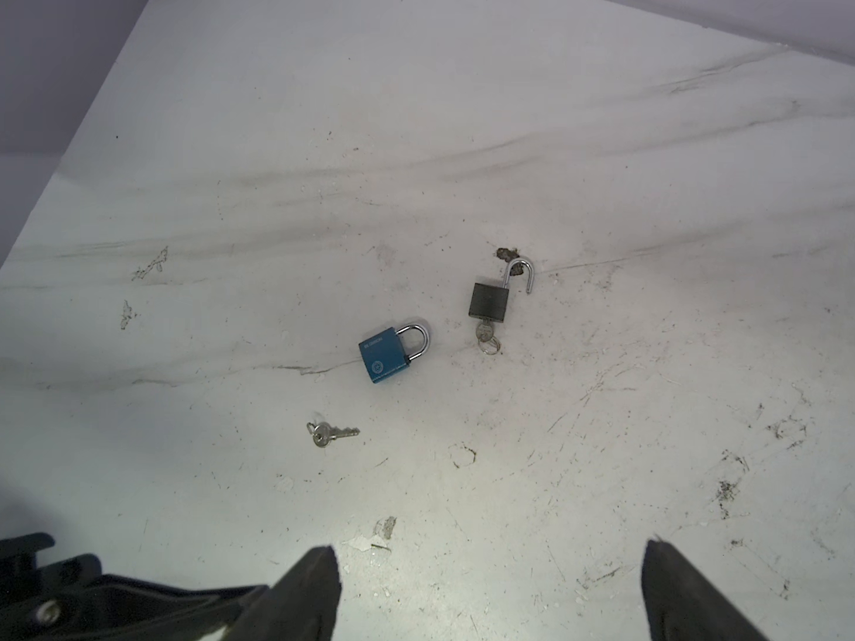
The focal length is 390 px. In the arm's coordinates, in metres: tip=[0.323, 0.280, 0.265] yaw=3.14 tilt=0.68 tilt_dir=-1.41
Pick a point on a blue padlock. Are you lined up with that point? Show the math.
Blue padlock: pixel (388, 355)
Spot straight below the gripper: (521, 466)
Error right in the image ≈ -0.113 m
Error up in the image ≈ 0.089 m
Image right, in the arm's axes = (cos(yaw), sin(yaw)) = (cos(3.14), sin(3.14)) = (-1.000, 0.002)
Image up, in the arm's axes = (-sin(yaw), cos(yaw)) = (-0.002, -1.000)
Move = error right · image right + error up · image up = -0.113 · (-1.000, 0.002) + 0.089 · (-0.002, -1.000) = (0.113, -0.089) m
Goal = tip + move = (0.323, 0.280) + (0.113, -0.089) = (0.436, 0.191) m
Distance to move = √(0.113² + (-0.089)²) = 0.144 m
Lined up (within 0.02 m)? 0.144 ≥ 0.02, so no
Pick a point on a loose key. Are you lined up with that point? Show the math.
Loose key: pixel (329, 433)
Spot straight below the gripper: (521, 466)
Error right in the image ≈ -0.173 m
Error up in the image ≈ 0.026 m
Image right, in the arm's axes = (cos(yaw), sin(yaw)) = (cos(3.14), sin(3.14)) = (-1.000, 0.002)
Image up, in the arm's axes = (-sin(yaw), cos(yaw)) = (-0.002, -1.000)
Move = error right · image right + error up · image up = -0.173 · (-1.000, 0.002) + 0.026 · (-0.002, -1.000) = (0.173, -0.026) m
Goal = tip + move = (0.323, 0.280) + (0.173, -0.026) = (0.496, 0.254) m
Distance to move = √(0.173² + (-0.026)²) = 0.175 m
Lined up (within 0.02 m)? 0.175 ≥ 0.02, so no
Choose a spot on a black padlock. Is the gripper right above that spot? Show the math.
Black padlock: pixel (488, 302)
Spot straight below the gripper: (521, 466)
Error right in the image ≈ -0.025 m
Error up in the image ≈ 0.132 m
Image right, in the arm's axes = (cos(yaw), sin(yaw)) = (cos(3.14), sin(3.14)) = (-1.000, 0.002)
Image up, in the arm's axes = (-sin(yaw), cos(yaw)) = (-0.002, -1.000)
Move = error right · image right + error up · image up = -0.025 · (-1.000, 0.002) + 0.132 · (-0.002, -1.000) = (0.025, -0.132) m
Goal = tip + move = (0.323, 0.280) + (0.025, -0.132) = (0.348, 0.148) m
Distance to move = √(0.025² + (-0.132)²) = 0.134 m
Lined up (within 0.02 m)? 0.134 ≥ 0.02, so no
